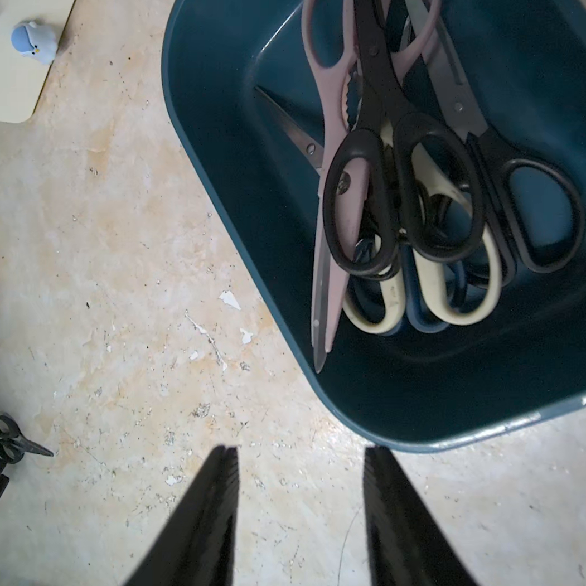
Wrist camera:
How far is the dark teal storage box at (x=495, y=425) in front of your fingers, counting only the gripper's forward direction, in cm? A rough figure will do. Answer in JSON.
Answer: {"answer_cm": 4}
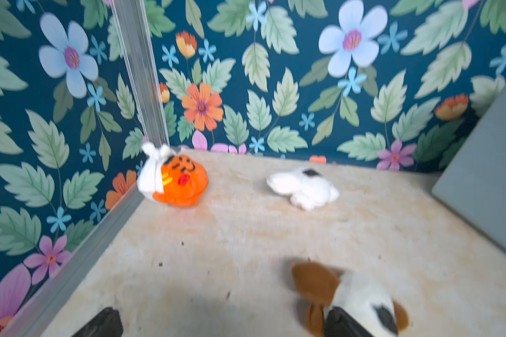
How far is the plush dog at (x=359, y=295) in front of your fingers, counting only the gripper's forward direction, in cm? A rough figure will do. Answer in JSON.
Answer: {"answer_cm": 6}
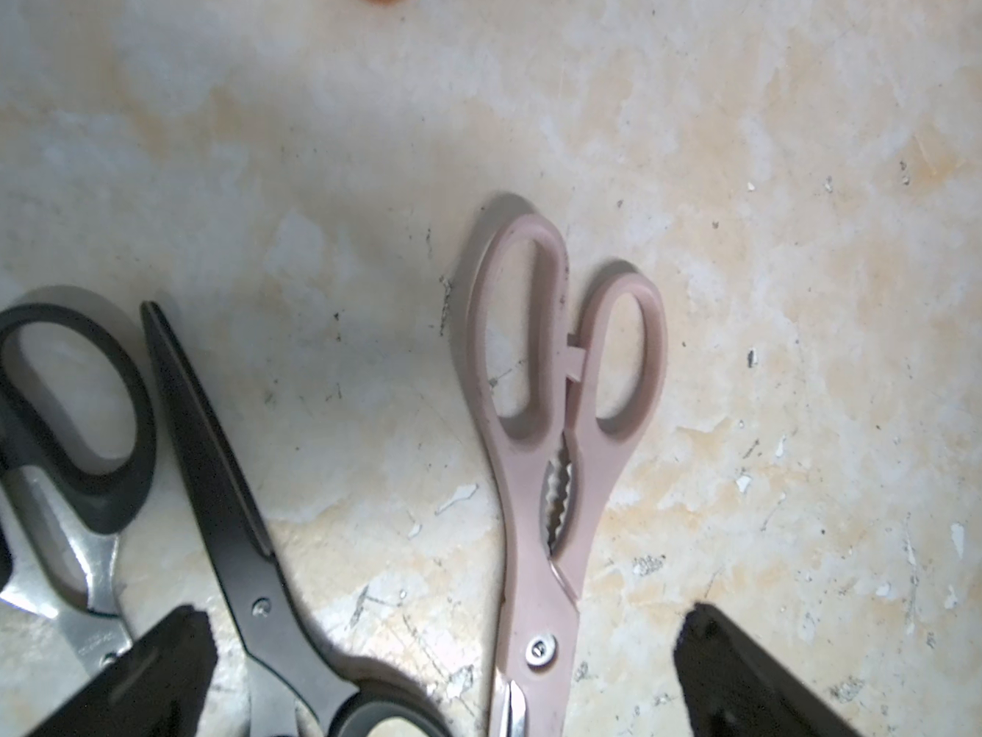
How far is the pink scissors at (x=543, y=439) in front of your fingers, counting only the gripper's forward direction, in cm? A rough figure will do. Answer in JSON.
Answer: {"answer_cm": 6}
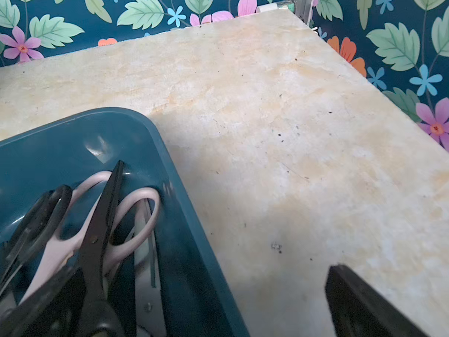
How far is the scissors at (x=95, y=247) in front of your fingers, counting only the gripper's forward direction, in cm? A rough figure will do. Answer in JSON.
Answer: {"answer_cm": 5}
